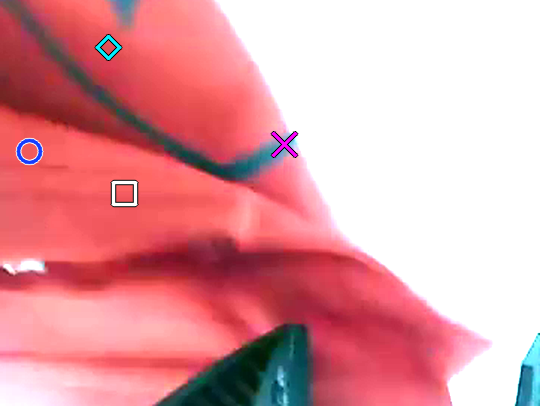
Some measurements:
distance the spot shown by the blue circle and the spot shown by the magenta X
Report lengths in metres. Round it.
0.05 metres
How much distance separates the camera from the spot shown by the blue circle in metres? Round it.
0.15 metres
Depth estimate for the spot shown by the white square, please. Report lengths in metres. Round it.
0.15 metres
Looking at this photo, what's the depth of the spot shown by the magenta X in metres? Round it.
0.16 metres
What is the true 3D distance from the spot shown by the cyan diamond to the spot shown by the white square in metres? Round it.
0.03 metres
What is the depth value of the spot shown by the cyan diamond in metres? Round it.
0.15 metres
